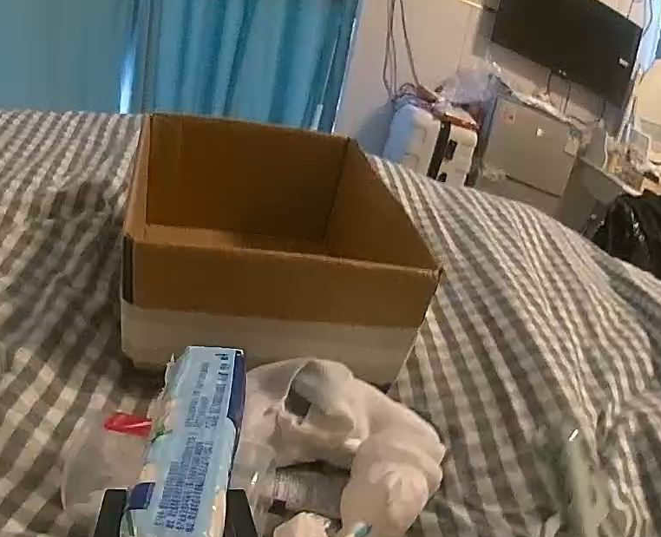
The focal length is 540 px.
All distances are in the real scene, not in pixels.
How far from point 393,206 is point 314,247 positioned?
13.1 cm

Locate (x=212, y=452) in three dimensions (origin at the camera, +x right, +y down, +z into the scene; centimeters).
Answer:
(-2.5, 3.9, 10.8)

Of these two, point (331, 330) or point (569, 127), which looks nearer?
point (331, 330)

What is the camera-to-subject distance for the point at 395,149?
6.773 ft

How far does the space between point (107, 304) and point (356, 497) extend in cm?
22.0

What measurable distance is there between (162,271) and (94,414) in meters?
0.092

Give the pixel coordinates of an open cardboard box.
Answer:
(260, 245)

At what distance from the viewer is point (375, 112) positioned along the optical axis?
89.54 inches

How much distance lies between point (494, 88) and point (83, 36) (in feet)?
5.006

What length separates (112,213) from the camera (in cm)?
44.0

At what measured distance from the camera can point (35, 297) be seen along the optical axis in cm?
32.0

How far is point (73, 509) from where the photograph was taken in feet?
0.643

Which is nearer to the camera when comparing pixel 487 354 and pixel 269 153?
pixel 487 354

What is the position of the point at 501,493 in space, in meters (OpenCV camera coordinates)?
(0.116, 0.132, 0.306)

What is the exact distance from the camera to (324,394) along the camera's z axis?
0.856 ft

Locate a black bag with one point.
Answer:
[659, 245]

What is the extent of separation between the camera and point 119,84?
2.051 meters

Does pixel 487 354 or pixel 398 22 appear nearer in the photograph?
pixel 487 354

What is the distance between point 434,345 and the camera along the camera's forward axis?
1.398 feet
